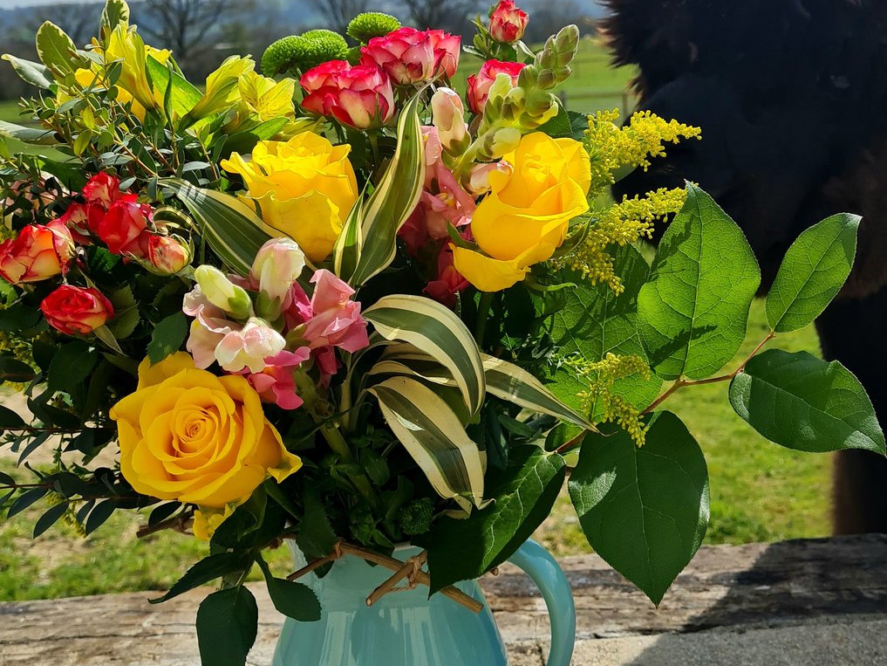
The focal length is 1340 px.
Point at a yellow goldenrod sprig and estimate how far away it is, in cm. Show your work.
Location: (618, 233)
Endpoints: (575, 271), (685, 188)
Apparent size = √((685 − 575)² + (271 − 188)²) = 138 px
Actual size ≈ 5.4 cm
Depth = focal length × actual size ÷ apparent size = 1340 × 5.4 ÷ 138 = 52.4 cm
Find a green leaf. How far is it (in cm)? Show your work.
Location: (644, 501)
Endpoints: (654, 415), (656, 604)
Apparent size = √((656 − 654)² + (604 − 415)²) = 189 px
Actual size ≈ 7.3 cm
Depth = focal length × actual size ÷ apparent size = 1340 × 7.3 ÷ 189 = 51.8 cm
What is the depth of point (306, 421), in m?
0.514
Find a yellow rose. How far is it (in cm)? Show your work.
Location: (197, 436)
Endpoints: (119, 401), (284, 478)
Apparent size = √((284 − 119)² + (478 − 401)²) = 182 px
Actual size ≈ 6.5 cm
Depth = focal length × actual size ÷ apparent size = 1340 × 6.5 ÷ 182 = 47.9 cm
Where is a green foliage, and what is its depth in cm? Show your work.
Location: (698, 291)
Endpoints: (681, 374), (711, 196)
Apparent size = √((711 − 681)² + (374 − 196)²) = 181 px
Actual size ≈ 7.4 cm
Depth = focal length × actual size ÷ apparent size = 1340 × 7.4 ÷ 181 = 54.8 cm
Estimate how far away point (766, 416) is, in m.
0.530
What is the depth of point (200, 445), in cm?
46.7
